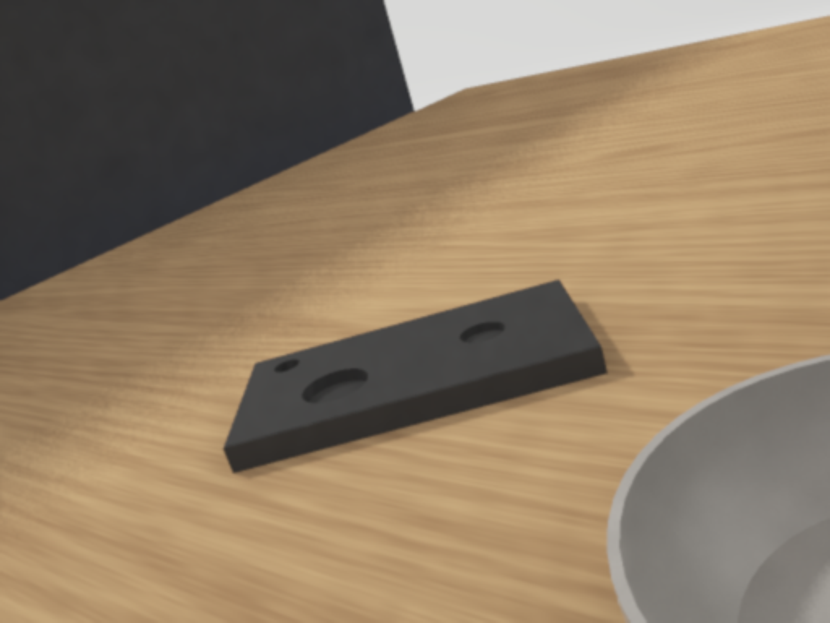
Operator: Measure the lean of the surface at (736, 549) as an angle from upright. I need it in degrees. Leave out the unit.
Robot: 56
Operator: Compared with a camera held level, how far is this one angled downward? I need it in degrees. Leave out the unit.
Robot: 20
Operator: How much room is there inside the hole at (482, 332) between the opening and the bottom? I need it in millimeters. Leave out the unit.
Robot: 3
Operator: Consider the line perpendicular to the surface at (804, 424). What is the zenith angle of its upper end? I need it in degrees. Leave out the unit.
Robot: 65
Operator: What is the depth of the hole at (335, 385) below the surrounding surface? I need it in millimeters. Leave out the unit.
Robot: 4
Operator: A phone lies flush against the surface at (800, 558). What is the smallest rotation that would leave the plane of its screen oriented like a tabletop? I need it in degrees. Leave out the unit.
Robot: 0
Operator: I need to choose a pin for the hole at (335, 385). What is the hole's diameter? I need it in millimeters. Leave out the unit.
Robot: 22
